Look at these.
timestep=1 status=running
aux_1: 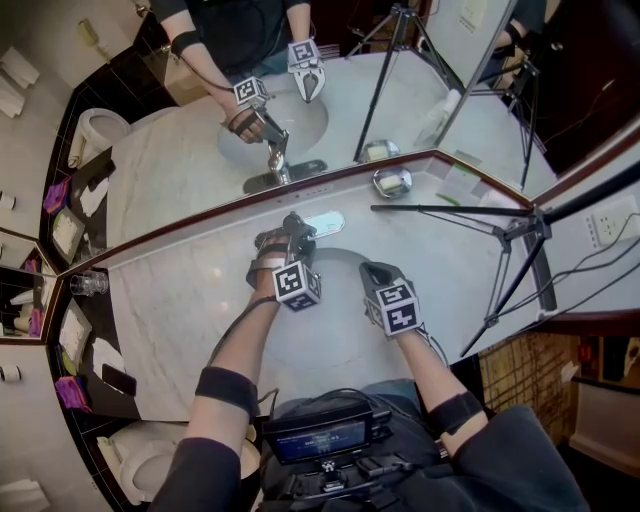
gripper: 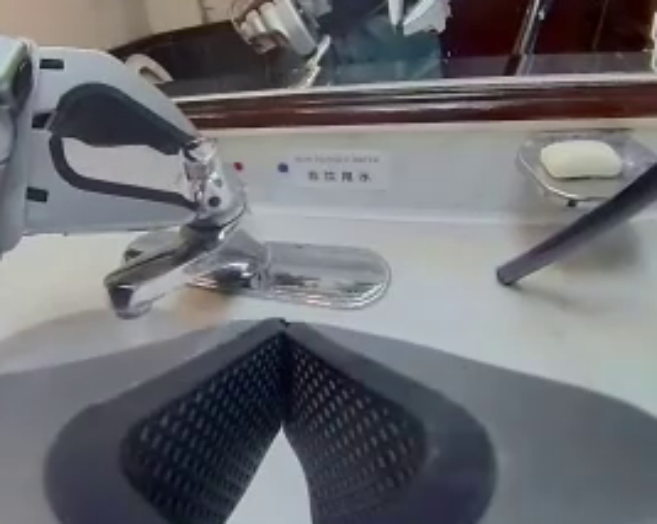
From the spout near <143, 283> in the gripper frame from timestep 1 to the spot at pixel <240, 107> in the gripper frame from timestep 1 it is 0.202 metres.
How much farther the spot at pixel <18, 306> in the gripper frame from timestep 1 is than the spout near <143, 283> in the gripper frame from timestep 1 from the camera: 0.114 metres.
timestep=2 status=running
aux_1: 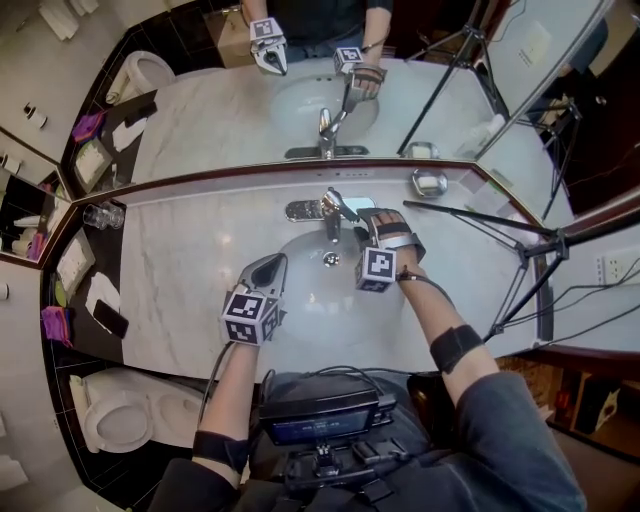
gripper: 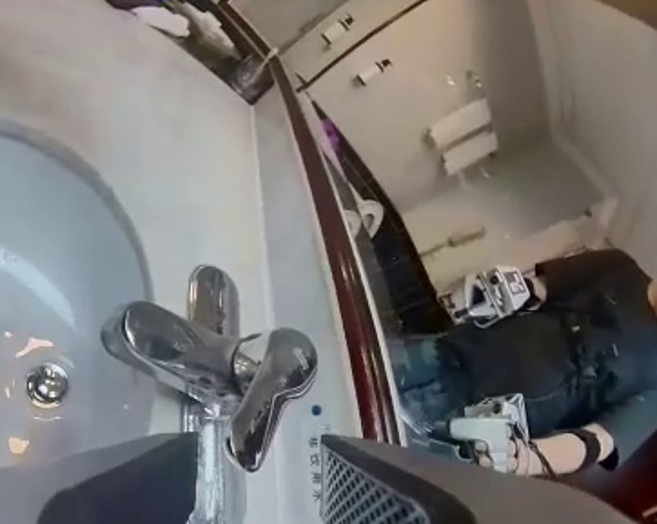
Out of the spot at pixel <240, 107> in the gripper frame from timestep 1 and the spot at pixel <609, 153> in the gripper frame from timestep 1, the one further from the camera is the spot at pixel <240, 107> in the gripper frame from timestep 1.
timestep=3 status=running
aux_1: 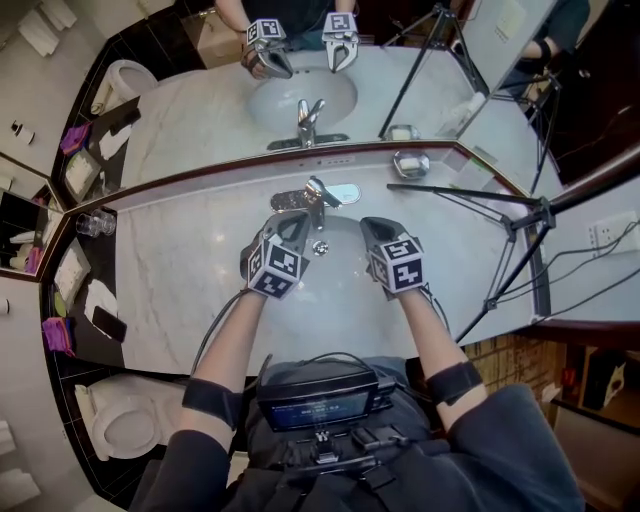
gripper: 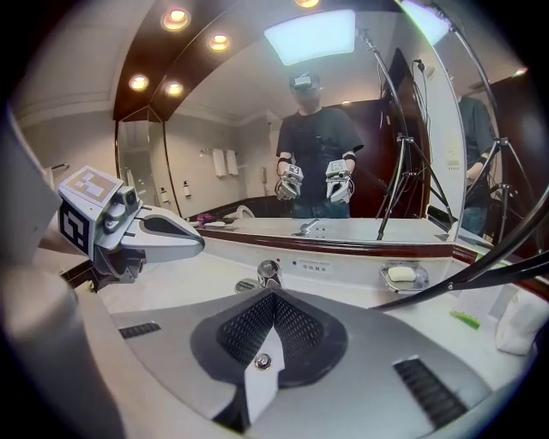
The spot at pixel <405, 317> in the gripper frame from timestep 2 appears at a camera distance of 2.127 metres.
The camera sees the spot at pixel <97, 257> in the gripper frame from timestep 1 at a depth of 0.382 metres.
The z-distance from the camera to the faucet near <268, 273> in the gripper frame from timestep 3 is 0.272 metres.
